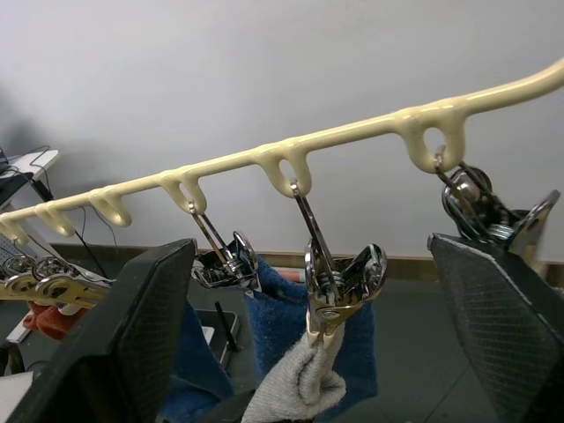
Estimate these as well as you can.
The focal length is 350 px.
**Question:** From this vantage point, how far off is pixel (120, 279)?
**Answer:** about 7.7 cm

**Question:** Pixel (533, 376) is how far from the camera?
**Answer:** about 6.3 cm

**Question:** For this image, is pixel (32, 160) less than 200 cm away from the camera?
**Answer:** yes

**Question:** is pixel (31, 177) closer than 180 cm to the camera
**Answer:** yes

